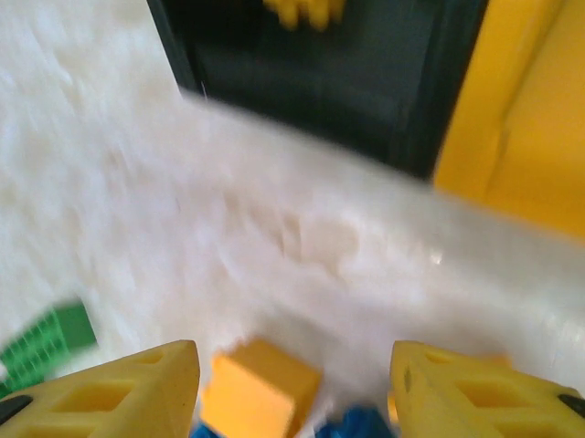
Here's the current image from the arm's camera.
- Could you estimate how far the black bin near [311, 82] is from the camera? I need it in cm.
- 12.5 cm
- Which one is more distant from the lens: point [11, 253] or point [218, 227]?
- point [11, 253]
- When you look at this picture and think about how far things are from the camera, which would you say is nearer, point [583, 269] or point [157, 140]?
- point [583, 269]
